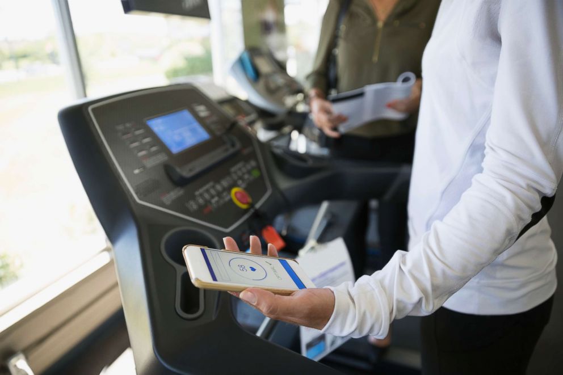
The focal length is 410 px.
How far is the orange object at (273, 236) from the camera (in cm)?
97.3
